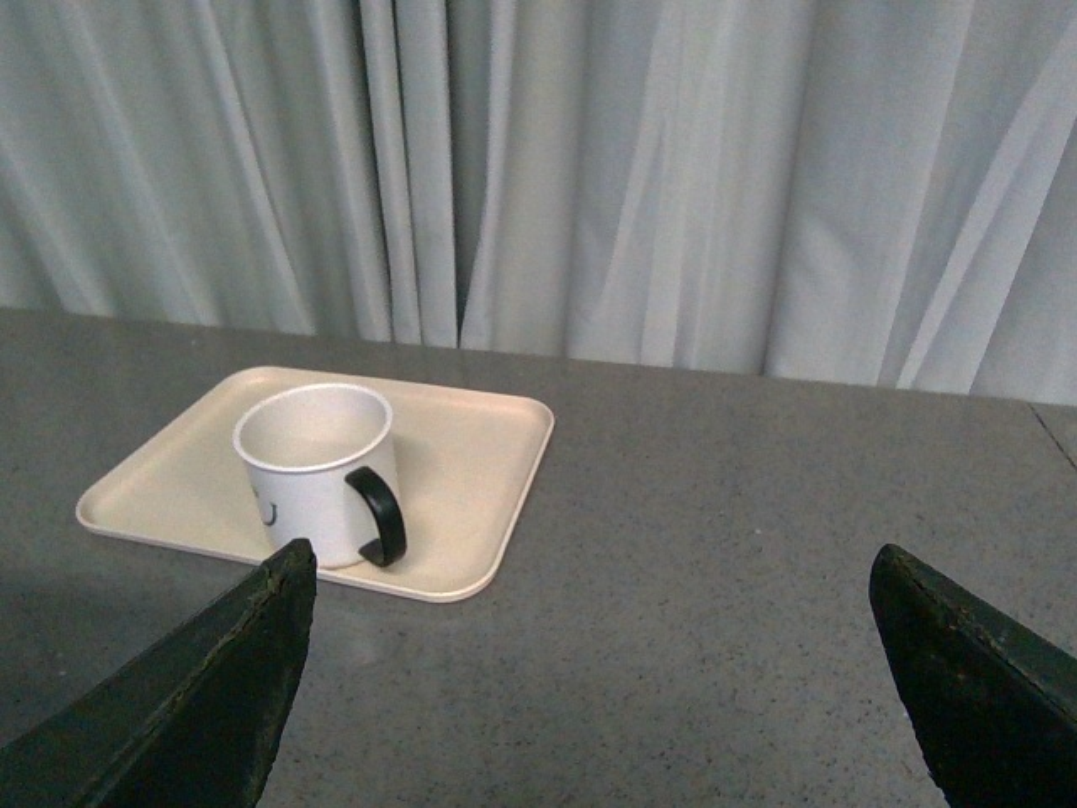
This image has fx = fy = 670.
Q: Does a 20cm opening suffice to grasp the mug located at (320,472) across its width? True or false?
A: true
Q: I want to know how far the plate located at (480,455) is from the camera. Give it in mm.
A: Its depth is about 533mm.
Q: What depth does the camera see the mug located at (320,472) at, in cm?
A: The camera is 38.1cm from the mug located at (320,472).
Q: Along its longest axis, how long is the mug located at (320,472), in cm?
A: Estimated 12.2cm.
